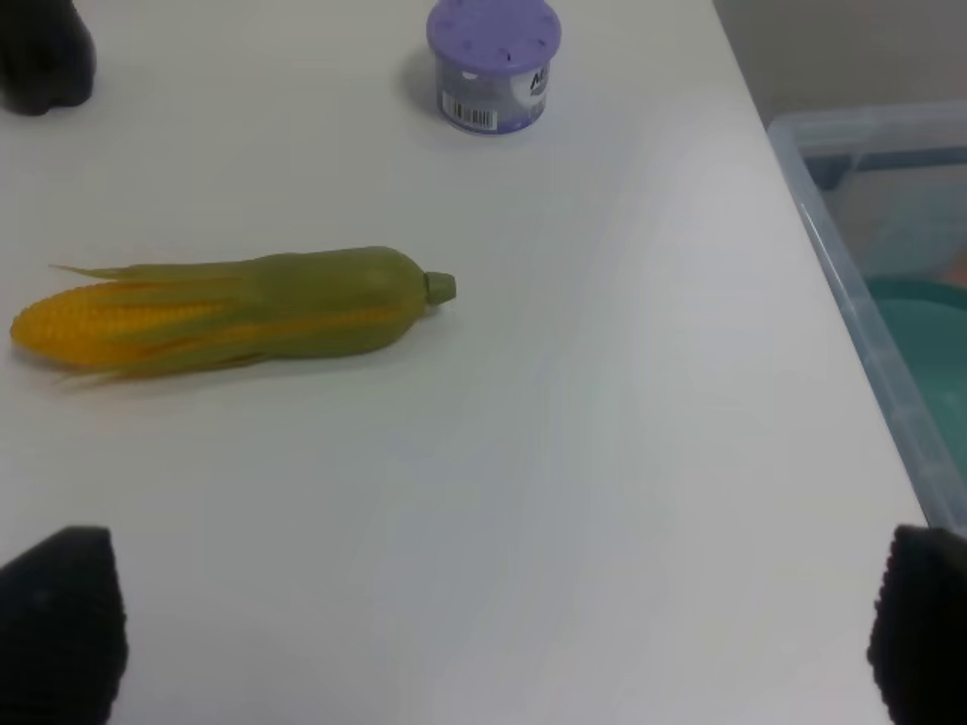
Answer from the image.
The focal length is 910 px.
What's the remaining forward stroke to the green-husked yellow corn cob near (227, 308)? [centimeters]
Approximately 29.4 centimeters.
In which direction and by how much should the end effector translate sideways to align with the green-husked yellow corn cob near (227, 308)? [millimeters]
118 millimeters to the left.
